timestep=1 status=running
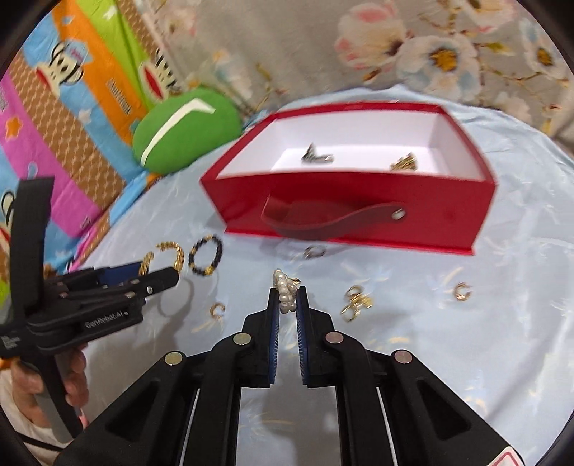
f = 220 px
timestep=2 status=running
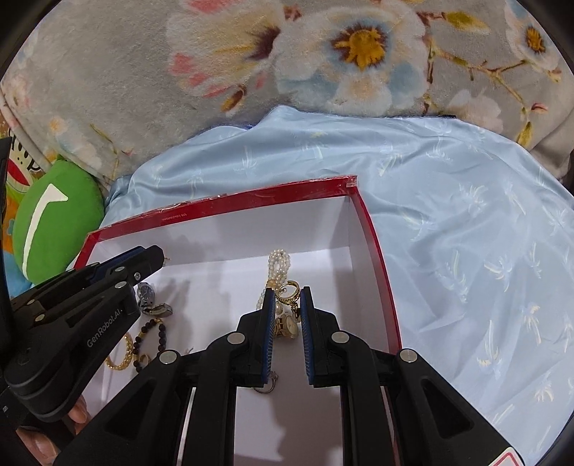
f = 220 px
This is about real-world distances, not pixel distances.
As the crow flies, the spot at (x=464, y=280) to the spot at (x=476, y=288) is 0.02 meters.
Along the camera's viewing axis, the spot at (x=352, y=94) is 0.26 meters out.
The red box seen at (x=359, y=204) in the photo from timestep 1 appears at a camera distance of 0.20 meters.
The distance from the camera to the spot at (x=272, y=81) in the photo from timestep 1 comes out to 0.52 meters.
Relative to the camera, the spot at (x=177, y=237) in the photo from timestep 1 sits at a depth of 0.35 meters.
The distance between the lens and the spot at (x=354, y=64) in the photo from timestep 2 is 0.21 meters.
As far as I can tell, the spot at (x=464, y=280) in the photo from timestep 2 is 0.16 meters from the camera.
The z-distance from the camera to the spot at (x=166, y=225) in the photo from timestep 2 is 0.20 meters.
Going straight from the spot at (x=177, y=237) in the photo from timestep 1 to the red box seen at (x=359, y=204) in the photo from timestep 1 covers 0.30 meters.
